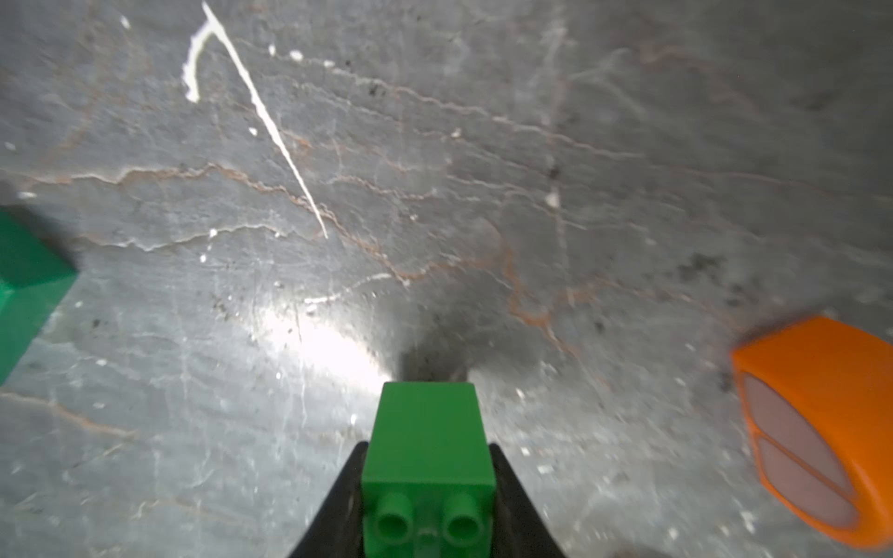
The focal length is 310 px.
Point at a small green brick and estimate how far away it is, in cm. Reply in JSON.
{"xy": [429, 477], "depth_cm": 7.5}
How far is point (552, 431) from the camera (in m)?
0.125
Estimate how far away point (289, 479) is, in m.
0.133
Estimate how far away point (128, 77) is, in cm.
9.6
